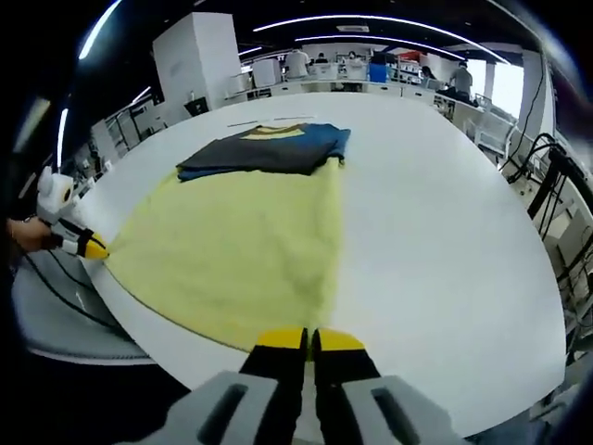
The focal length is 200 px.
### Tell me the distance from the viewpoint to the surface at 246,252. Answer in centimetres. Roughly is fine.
17 cm

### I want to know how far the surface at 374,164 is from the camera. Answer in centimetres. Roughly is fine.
25 cm

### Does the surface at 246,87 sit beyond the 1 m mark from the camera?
yes

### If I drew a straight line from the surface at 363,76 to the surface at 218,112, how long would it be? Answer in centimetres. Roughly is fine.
187 cm

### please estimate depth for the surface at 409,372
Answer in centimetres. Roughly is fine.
9 cm

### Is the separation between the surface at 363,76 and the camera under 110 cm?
no

